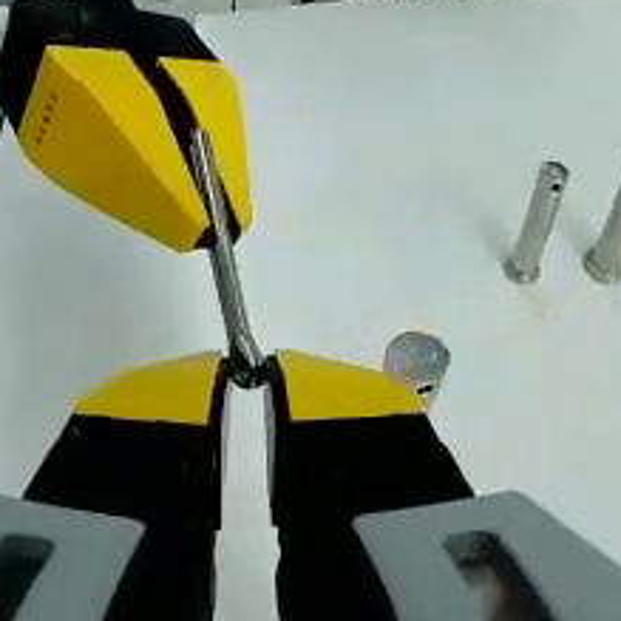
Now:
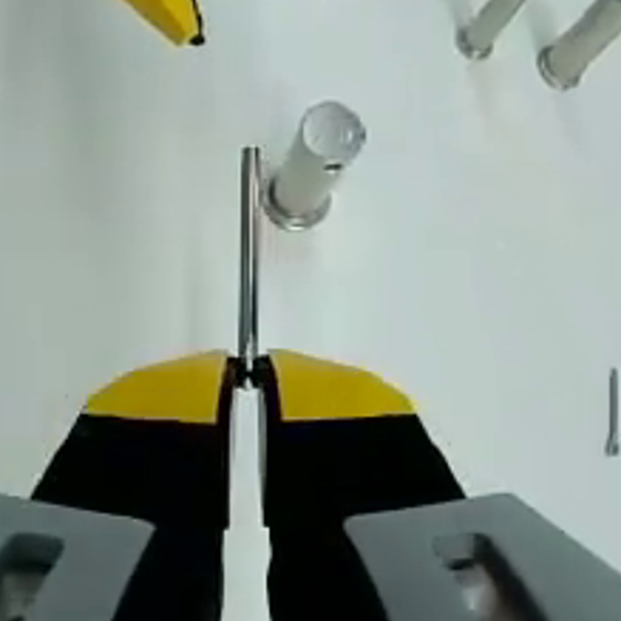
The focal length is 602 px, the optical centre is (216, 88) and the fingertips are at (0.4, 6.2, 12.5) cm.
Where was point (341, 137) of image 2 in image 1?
[426, 359]
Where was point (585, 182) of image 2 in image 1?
out of view
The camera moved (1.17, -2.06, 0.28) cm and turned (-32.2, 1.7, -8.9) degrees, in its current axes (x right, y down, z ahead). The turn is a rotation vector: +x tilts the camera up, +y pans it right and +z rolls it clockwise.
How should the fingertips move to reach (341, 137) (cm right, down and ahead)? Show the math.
Same point in image 1: (426, 359)
Lens distortion: too large to triangulate
Depth ≈ 16.7 cm
Right of the camera = (x - centre x) · depth / focal length = (341 - 216) · 16.7 / 602 = 3.5 cm
Down from the camera = (y - centre y) · depth / focal length = (137 - 88) · 16.7 / 602 = 1.4 cm
From the fingertips = (right, down, depth) - fingertips = (3.5, 1.4, 16.7) - (0.4, 6.2, 12.5) = (3.1, -4.8, 4.2) cm
Would closing now pinch that exact spot? no
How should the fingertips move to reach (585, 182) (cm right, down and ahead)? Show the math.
Same point in image 1: out of view, so can't triangulate
Depth ≈ 23.4 cm
Right of the camera ≈ 16.7 cm
Down from the camera ≈ 4.3 cm
From the fingertips = (right, down, depth) - fingertips = (16.7, 4.3, 23.4) - (0.4, 6.2, 12.5) = (16.3, -1.9, 10.9) cm
Would closing now pinch that exact spot? no
